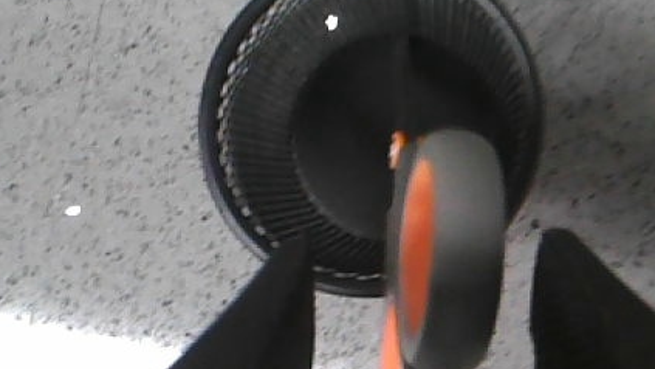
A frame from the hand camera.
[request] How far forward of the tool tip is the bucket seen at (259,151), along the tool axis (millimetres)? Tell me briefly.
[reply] The bucket seen at (259,151): 116mm.
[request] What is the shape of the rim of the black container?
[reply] Round, like a circle
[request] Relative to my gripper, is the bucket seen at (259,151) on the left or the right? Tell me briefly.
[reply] The bucket seen at (259,151)? left.
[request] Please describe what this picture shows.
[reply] A grey and orange object is seen above a round, black, ribbed container resting on a speckled grey surface, with dark gripper fingers at the lower edge.
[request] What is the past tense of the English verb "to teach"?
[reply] Taught
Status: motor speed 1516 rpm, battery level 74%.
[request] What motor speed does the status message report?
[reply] The reported motor speed is 1516 rpm.
